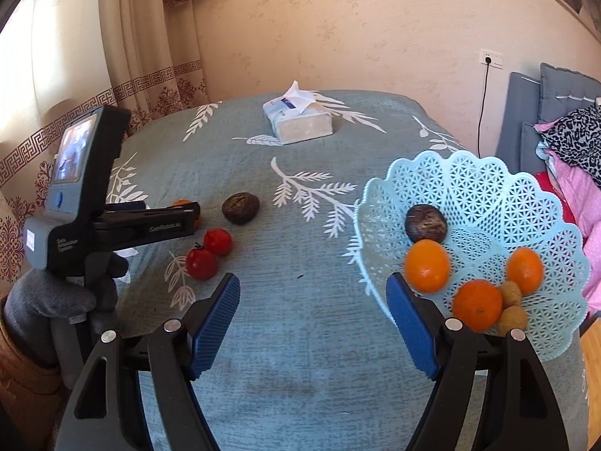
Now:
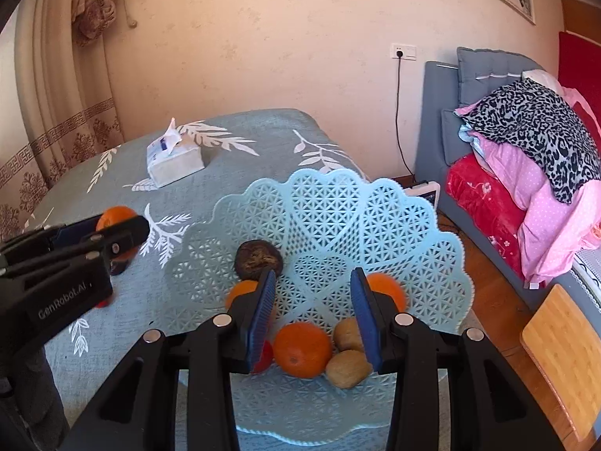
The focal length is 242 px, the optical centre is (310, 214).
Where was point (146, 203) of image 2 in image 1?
[271, 156]
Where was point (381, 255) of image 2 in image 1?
[517, 237]
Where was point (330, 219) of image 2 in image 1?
[478, 199]
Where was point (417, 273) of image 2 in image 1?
[546, 254]
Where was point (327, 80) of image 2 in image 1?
[420, 75]
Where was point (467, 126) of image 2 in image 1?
[545, 143]
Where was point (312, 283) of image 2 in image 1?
[468, 252]
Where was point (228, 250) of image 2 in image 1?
[396, 211]
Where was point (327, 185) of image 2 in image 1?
[480, 169]
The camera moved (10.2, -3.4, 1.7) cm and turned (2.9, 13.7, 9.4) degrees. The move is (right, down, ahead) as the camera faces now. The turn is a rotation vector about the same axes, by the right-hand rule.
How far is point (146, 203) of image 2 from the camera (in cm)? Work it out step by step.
Same point in image 1: (271, 156)
Lens distortion: too large to triangulate
Depth by eye ≈ 31.2 cm
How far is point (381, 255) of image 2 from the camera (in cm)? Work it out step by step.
Same point in image 1: (517, 237)
Lens distortion: too large to triangulate
Depth by eye ≈ 20.5 cm
